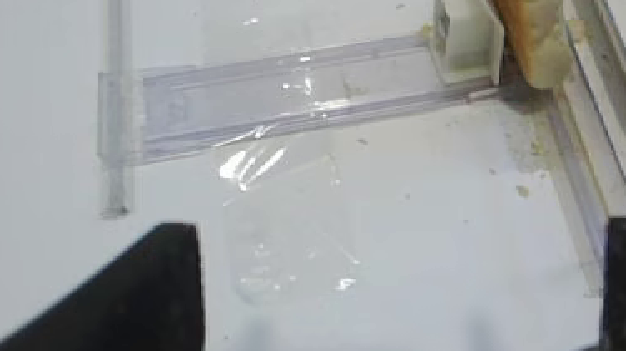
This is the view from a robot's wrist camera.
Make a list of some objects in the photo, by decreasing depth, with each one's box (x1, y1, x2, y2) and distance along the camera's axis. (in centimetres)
clear tape piece: [127, 30, 499, 165], 32.0 cm
clear tape piece: [215, 131, 361, 306], 29.3 cm

